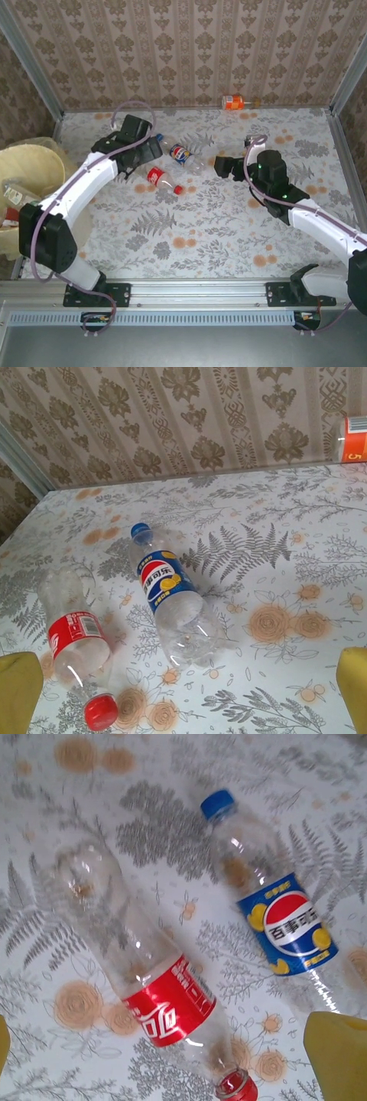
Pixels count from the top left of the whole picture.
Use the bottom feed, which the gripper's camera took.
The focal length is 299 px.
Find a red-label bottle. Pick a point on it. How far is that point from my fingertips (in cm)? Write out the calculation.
Where the fingertips would meet: at (155, 1026), depth ≈ 9.4 cm
Red-label bottle: at (167, 1014), depth ≈ 20.7 cm
Ahead = object depth - fingertip depth = 20.7 - 9.4 = 11.3 cm
Right of the fingertips ≈ 1.0 cm
Down from the fingertips ≈ 3.3 cm
Distance = √(ahead² + right² + down²) = √(11.3² + 1.0² + 3.3²) = 11.8 cm
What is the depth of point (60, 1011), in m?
0.252
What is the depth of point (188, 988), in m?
0.212
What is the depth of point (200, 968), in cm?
28.1
